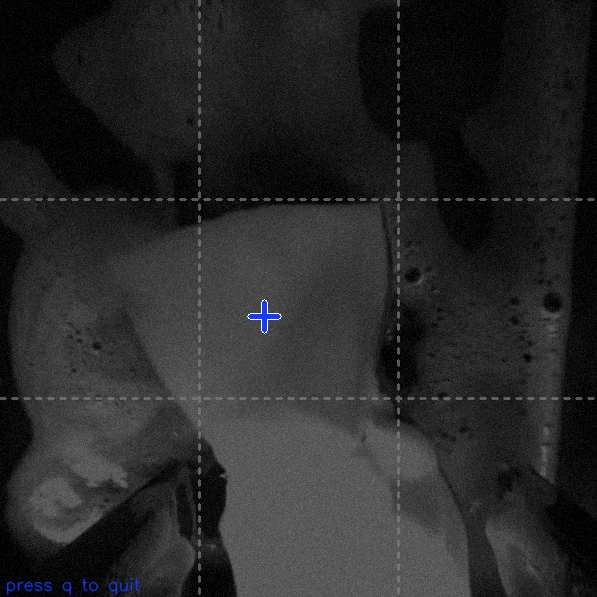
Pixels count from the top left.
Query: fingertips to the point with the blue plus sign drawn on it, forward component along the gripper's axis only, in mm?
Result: 10
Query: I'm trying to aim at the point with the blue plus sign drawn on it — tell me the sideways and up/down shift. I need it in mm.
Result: left 13 and up 29
